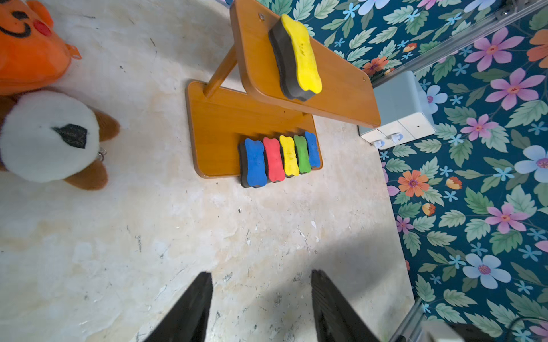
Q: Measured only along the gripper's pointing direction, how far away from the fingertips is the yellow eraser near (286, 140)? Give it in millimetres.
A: 274
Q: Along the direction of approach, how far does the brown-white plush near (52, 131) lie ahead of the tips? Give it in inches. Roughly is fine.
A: 4
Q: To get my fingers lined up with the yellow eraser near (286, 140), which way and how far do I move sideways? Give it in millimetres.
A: 39 to the right
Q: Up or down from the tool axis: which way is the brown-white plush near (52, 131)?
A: up
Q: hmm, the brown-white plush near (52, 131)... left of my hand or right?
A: left
